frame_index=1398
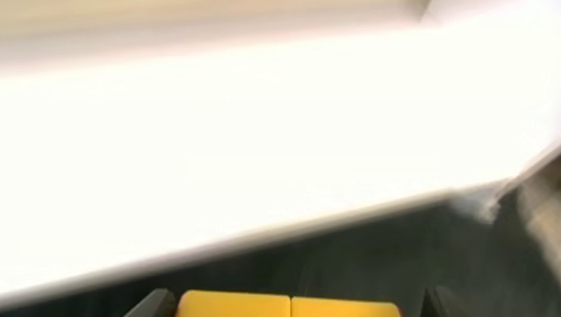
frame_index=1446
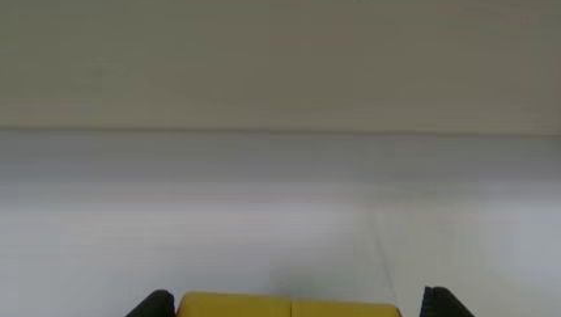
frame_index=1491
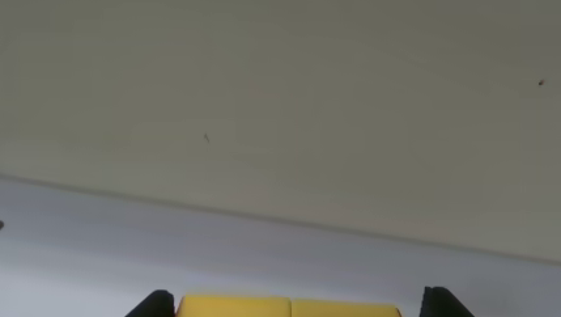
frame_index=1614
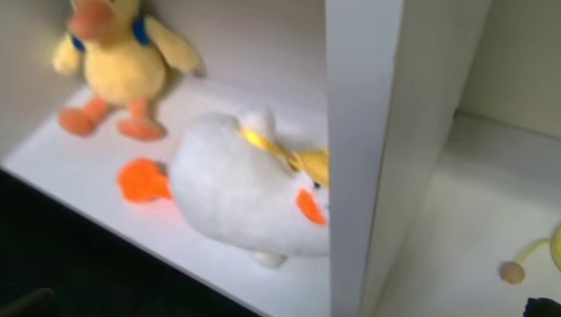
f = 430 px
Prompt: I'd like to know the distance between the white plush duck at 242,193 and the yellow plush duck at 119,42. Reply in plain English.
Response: They're about 17.6 cm apart.

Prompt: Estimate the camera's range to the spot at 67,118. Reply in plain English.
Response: It's 35.1 cm away.

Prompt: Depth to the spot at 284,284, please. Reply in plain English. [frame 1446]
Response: The spot at 284,284 sits about 21.9 cm away.

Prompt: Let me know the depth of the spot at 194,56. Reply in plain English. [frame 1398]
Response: Its depth is about 34.2 cm.

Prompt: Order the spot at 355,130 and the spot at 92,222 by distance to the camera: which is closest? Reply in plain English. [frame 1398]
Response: It's the spot at 92,222.

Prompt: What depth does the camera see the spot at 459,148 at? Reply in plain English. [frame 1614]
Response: Depth: 31.2 cm.

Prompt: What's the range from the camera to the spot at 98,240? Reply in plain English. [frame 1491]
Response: 21.9 cm, roughly.

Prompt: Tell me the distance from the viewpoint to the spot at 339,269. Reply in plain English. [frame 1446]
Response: Looks like 23.0 cm.

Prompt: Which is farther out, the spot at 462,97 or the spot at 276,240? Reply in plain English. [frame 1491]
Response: The spot at 276,240 is further away.

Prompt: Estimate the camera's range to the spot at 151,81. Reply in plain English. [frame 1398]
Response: That's 32.1 cm.

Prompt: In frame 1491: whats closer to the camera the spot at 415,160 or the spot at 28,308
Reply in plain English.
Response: Going with the spot at 28,308.

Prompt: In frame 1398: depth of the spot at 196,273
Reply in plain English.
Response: 33.4 cm from the camera.

